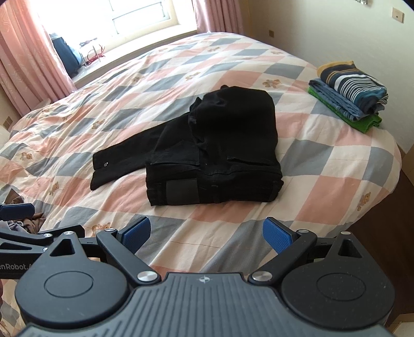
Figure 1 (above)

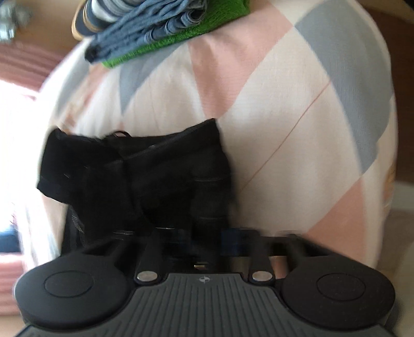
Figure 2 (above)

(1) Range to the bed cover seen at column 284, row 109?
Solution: 13.4cm.
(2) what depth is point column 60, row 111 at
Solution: 35.6cm.
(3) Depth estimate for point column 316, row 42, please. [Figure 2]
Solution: 11.7cm.
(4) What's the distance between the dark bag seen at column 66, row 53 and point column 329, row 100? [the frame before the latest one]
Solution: 249.2cm.
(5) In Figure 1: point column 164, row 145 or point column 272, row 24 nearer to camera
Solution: Point column 164, row 145.
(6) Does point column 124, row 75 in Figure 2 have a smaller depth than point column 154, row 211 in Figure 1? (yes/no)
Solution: Yes.
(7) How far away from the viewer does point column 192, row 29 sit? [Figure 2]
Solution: 18.8cm.
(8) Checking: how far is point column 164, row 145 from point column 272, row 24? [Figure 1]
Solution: 219.9cm.
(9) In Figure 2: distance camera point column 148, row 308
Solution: 4.1cm.
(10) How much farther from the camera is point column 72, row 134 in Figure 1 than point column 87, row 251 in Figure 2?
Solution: 71.1cm.
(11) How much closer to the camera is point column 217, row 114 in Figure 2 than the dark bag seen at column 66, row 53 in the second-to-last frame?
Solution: 127.9cm.
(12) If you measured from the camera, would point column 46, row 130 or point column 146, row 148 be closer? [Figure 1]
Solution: Point column 146, row 148.
